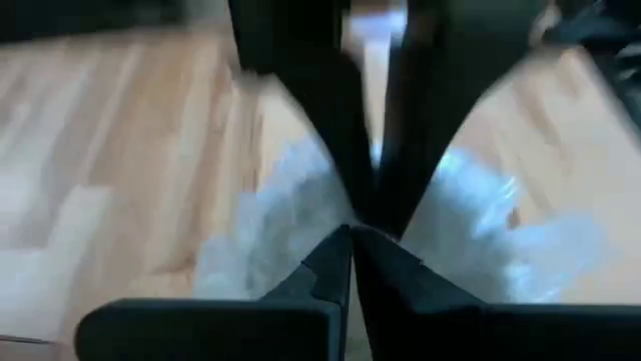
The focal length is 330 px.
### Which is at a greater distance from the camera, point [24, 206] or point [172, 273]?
Point [24, 206].

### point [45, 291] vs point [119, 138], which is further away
Point [119, 138].

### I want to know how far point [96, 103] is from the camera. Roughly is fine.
15 inches.

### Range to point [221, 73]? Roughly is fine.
15 inches.

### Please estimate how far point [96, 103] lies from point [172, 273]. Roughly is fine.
10 inches.

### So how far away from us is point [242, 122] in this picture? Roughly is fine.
13 inches.

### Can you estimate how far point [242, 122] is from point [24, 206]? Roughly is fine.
9 inches.

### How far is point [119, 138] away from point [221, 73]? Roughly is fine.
5 inches.

